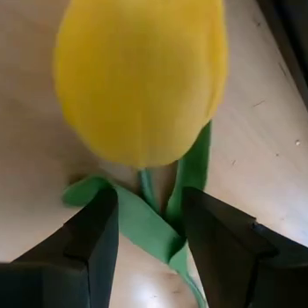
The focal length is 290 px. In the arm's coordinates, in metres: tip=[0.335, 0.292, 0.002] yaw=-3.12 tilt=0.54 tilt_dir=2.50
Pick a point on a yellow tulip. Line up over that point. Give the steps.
Yellow tulip: pixel (140, 75)
Where the gripper would land: (144, 197)
Error right in the picture ~ -0.009 m
Error up in the picture ~ 0.056 m
Picture right, in the arm's axes = (cos(yaw), sin(yaw)) = (cos(-3.12), sin(-3.12)) = (-1.000, -0.022)
Picture up, in the arm's axes = (-sin(yaw), cos(yaw)) = (0.022, -1.000)
Move = error right * picture right + error up * picture up = -0.009 * (-1.000, -0.022) + 0.056 * (0.022, -1.000) = (0.010, -0.056) m
Goal = tip + move = (0.335, 0.292) + (0.010, -0.056) = (0.345, 0.236) m
Length of the move = sqrt(0.010**2 + (-0.056)**2) = 0.057 m
Already lined up (within 0.02 m)? 0.057 >= 0.02, so no
